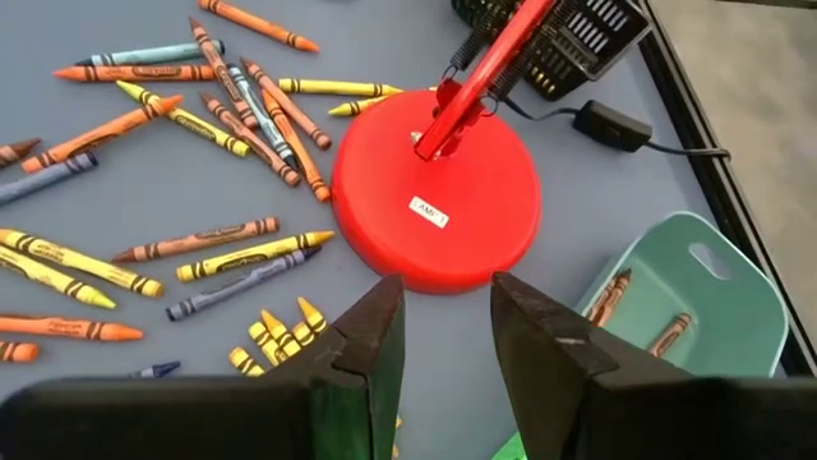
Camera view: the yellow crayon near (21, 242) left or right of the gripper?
Left.
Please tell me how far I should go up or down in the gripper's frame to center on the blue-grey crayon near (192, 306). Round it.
6 centimetres down.
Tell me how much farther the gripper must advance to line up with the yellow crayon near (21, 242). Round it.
11 centimetres.
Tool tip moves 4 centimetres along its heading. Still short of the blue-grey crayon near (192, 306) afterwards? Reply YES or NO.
YES.
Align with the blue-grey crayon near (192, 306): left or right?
Left.
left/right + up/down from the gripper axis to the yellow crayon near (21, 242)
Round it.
22 centimetres left / 3 centimetres down.
